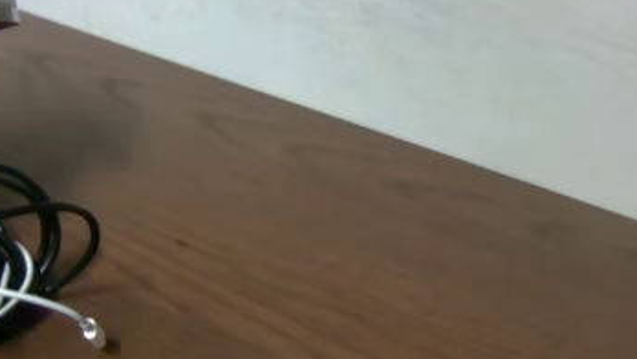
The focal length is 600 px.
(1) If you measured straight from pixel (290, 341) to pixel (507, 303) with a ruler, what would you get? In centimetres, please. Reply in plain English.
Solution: It comes to 17.2 cm.
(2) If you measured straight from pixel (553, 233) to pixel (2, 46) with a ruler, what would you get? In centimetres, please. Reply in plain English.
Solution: It comes to 60.0 cm.
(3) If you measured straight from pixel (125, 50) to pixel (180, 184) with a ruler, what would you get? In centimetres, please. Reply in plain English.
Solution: It comes to 31.9 cm.
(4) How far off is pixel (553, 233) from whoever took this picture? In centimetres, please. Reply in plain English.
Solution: 53.4 cm from the camera.
